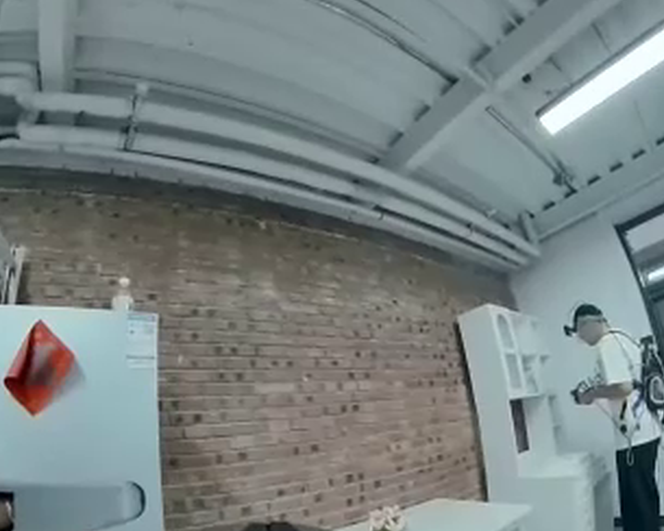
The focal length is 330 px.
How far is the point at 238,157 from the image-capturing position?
1.57m

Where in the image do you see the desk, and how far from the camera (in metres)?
(458,521), 1.123 metres

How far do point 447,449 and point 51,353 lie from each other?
81.48 inches

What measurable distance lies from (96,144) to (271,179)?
853 millimetres

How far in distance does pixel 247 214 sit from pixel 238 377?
35.64 inches

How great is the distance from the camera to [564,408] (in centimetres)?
247.0

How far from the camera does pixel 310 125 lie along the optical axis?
198.4cm

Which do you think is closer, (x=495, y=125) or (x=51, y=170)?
(x=51, y=170)

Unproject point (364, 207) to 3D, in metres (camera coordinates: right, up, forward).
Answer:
(0.202, 0.358, 2.118)

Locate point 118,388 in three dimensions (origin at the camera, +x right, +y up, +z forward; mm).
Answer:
(-430, -230, 539)

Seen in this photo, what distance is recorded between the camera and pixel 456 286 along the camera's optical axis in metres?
2.65

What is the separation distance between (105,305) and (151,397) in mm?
784

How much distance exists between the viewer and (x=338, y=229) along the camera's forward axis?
215.2 cm

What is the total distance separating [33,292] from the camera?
98.5 cm

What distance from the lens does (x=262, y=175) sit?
5.646ft

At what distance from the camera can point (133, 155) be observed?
1351 mm

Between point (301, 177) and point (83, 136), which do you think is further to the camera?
point (301, 177)

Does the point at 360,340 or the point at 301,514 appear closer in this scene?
the point at 301,514
